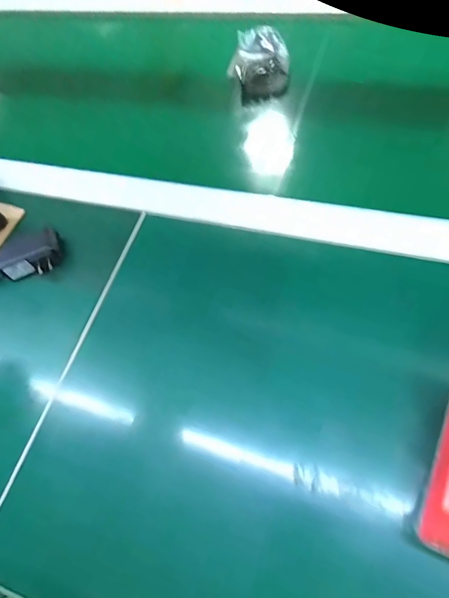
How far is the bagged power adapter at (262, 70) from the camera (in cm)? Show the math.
Opposite edges: (258, 25), (258, 102)
Actual size ≈ 11.9 cm
Size in pixels = 102 − 25 = 77 px
Focal length ≈ 390 px
Distance = focal length × actual size ÷ size in pixels = 390 × 11.9 ÷ 77 = 60.3 cm
